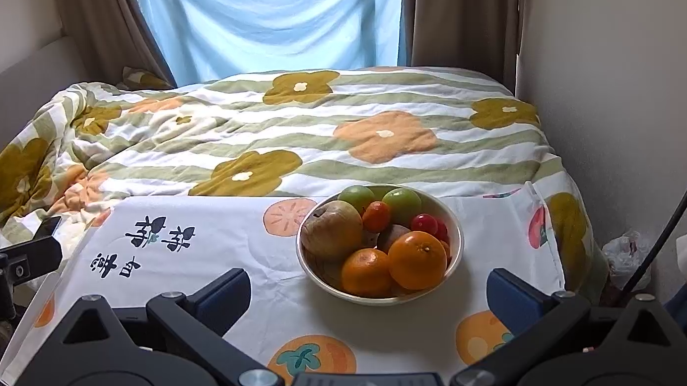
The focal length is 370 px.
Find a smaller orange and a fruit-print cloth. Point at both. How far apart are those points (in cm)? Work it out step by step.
Smaller orange: at (364, 272), depth: about 37.6 cm
Fruit-print cloth: at (295, 328), depth: about 37.5 cm
Gap across the image: about 9.9 cm
Depth gap = 37.6 - 37.5 = 0.1 cm
Straight-line distance = sqrt(gap across the image^2 + depth gap^2) = sqrt(9.9^2 + 0.1^2) = 9.9 cm
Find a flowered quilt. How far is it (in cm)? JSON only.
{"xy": [439, 131], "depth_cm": 106.5}
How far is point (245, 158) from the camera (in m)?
0.99
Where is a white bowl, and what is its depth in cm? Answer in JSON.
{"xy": [320, 272], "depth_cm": 41.8}
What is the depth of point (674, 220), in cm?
45.5
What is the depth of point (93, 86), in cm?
134.3
